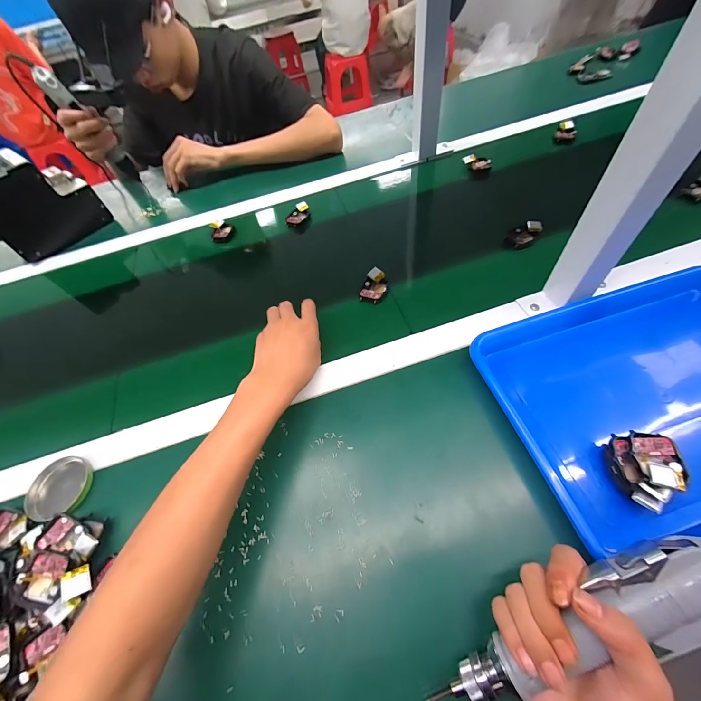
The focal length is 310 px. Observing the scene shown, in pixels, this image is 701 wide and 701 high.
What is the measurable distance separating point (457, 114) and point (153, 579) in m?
1.305

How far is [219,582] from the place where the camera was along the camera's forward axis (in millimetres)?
291

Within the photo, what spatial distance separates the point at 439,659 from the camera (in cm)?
24.5

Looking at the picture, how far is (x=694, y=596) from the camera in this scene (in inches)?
7.44

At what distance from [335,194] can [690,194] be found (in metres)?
0.603

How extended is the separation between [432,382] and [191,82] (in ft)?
2.894

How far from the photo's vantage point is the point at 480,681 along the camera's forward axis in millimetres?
212

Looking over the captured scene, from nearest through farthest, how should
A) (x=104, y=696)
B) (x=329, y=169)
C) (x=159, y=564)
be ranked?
(x=104, y=696), (x=159, y=564), (x=329, y=169)

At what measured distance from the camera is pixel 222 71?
0.717m

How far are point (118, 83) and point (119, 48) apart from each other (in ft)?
0.173

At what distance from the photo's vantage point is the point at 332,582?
282 millimetres

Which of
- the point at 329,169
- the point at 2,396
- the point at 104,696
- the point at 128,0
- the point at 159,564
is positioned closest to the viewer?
the point at 104,696

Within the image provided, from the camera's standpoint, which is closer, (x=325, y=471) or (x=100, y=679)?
(x=100, y=679)

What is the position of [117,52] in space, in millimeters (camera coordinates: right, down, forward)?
(-406, -519, 548)

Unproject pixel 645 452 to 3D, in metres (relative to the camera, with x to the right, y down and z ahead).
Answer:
(0.265, 0.091, 0.282)

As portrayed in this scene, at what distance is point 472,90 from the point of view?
958 mm

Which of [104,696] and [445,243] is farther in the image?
[445,243]

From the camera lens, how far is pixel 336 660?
253 mm

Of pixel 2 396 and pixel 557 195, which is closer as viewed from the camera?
pixel 557 195

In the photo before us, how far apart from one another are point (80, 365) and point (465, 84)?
198.5 centimetres

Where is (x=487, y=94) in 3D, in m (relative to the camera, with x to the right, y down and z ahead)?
(0.410, -0.766, 0.940)

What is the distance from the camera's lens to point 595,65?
793 millimetres

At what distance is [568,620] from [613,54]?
123.9 centimetres
